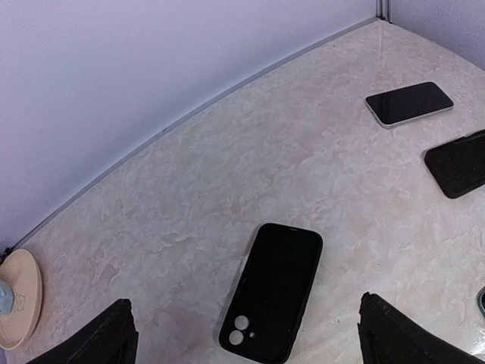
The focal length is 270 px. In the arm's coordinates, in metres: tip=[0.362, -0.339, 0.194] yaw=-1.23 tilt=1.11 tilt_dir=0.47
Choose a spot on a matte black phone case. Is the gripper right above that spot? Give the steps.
Matte black phone case: at (455, 163)
Where the gripper would land: (291, 336)
Error right in the picture ≈ 0.249 m
Error up in the picture ≈ 0.167 m
Picture right, in the arm's axes = (cos(yaw), sin(yaw)) = (cos(-1.23), sin(-1.23)) = (0.334, -0.942)
Picture up, in the arm's axes = (-sin(yaw), cos(yaw)) = (0.942, 0.334)
Move = error right × picture right + error up × picture up = 0.249 × (0.334, -0.942) + 0.167 × (0.942, 0.334) = (0.240, -0.179) m
Goal = tip + move = (0.362, -0.339) + (0.240, -0.179) = (0.602, -0.518) m
Distance to move = √(0.240² + (-0.179)²) = 0.299 m
Lined up (within 0.02 m)? 0.299 ≥ 0.02, so no
